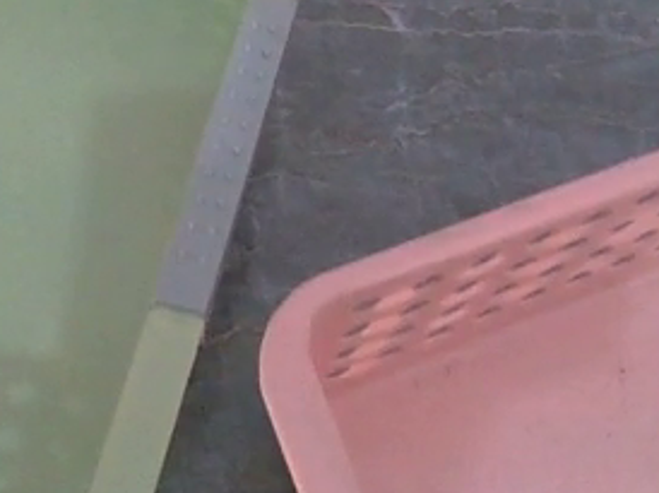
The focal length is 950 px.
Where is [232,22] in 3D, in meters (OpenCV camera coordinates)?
(-0.032, -0.073, 0.304)

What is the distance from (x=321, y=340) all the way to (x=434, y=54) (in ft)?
0.469

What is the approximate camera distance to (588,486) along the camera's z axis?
263 millimetres

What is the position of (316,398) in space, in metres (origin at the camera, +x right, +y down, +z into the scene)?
(-0.002, 0.028, 0.179)

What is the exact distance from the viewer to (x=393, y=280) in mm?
192

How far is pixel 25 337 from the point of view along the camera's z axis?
256 mm

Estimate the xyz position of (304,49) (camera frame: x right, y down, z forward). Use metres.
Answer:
(-0.008, -0.065, 0.307)

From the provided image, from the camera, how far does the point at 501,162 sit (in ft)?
0.988

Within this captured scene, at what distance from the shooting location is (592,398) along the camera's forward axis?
273 millimetres

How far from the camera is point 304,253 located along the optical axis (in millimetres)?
280

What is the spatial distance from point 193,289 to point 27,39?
146 millimetres

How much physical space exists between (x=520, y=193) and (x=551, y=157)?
1.8 cm

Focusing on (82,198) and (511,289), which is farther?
(82,198)

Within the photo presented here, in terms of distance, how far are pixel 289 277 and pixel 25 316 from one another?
7.4 centimetres

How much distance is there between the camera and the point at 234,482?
253 millimetres

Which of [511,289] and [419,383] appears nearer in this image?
[511,289]

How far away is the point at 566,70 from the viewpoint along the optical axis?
1.046 ft

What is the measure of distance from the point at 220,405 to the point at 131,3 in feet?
0.435

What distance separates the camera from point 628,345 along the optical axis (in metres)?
0.280

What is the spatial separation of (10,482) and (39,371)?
2.9cm
